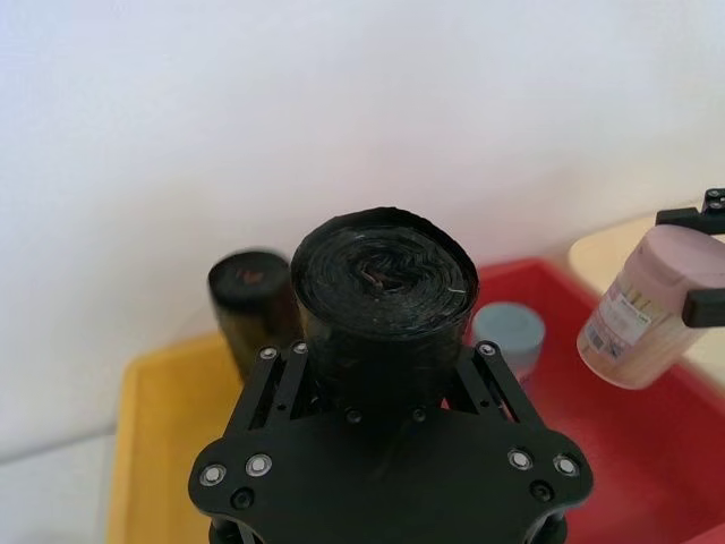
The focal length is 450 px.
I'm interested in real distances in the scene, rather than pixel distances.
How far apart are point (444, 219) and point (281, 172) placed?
0.15 meters

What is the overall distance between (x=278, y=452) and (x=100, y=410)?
1.033ft

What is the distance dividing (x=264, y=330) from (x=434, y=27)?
240 mm

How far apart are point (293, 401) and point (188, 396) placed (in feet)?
0.83

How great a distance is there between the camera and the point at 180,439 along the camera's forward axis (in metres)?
0.34

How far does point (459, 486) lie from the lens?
10.0 centimetres

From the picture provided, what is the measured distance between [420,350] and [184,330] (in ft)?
0.91

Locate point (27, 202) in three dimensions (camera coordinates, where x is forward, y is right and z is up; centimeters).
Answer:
(26.0, -19.8, 3.7)

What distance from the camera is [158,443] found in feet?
1.00

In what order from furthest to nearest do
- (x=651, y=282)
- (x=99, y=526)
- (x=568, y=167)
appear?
(x=568, y=167), (x=99, y=526), (x=651, y=282)

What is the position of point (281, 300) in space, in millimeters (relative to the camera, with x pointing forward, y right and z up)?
(233, -43, -19)

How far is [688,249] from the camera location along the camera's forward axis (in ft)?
0.72

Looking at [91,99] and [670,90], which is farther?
[670,90]

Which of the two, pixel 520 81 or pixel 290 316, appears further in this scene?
pixel 520 81

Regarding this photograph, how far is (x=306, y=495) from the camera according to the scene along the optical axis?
3.88 inches

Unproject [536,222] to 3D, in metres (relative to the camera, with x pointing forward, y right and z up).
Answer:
(0.434, 0.168, 0.041)

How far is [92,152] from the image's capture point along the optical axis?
26.3 cm

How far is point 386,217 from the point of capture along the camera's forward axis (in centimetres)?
13.6

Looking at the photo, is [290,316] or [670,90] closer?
[290,316]

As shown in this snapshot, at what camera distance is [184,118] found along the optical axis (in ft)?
0.90

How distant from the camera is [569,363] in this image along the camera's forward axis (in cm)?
37.9

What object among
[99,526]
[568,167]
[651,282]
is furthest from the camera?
[568,167]

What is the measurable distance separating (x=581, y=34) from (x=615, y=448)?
1.036 ft
